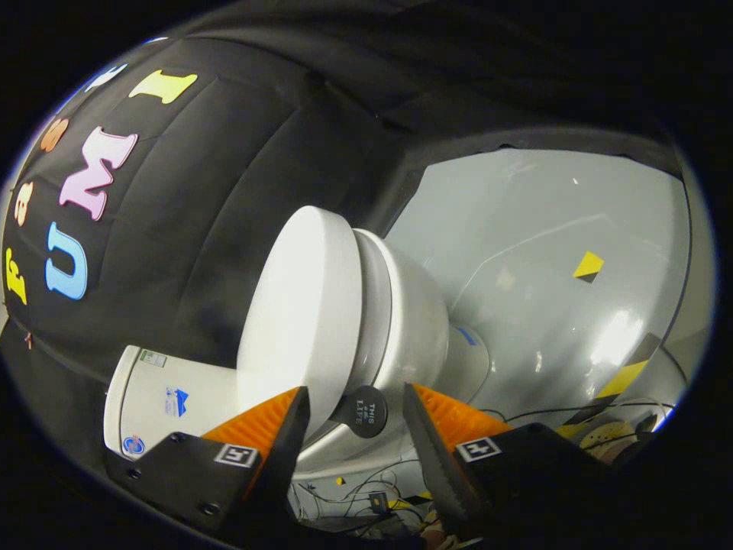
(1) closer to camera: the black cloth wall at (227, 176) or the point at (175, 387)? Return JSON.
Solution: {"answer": "point at (175, 387)"}
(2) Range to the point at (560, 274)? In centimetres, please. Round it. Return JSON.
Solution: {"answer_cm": 26}
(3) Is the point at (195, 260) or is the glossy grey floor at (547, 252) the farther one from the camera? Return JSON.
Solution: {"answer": "point at (195, 260)"}
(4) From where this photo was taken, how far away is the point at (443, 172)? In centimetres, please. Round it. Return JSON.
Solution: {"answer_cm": 58}
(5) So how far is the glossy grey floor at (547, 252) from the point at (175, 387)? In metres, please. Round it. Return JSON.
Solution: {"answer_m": 0.70}
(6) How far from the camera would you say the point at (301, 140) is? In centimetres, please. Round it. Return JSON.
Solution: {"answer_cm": 64}
